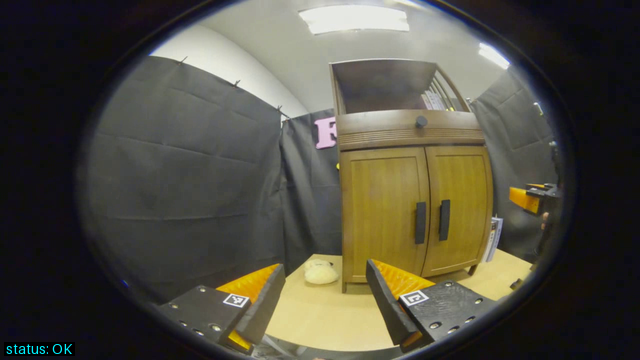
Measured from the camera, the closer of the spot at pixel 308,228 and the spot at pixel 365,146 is the spot at pixel 365,146.
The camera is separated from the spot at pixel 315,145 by 121.7 cm.
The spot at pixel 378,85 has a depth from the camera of 69.9 cm.
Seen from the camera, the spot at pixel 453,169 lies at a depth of 34.9 cm.
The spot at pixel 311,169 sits 118.0 cm from the camera.
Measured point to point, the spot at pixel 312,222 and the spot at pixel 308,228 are 6.2 cm apart.
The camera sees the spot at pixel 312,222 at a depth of 109.6 cm.
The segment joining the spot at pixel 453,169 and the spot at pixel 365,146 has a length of 29.2 cm.
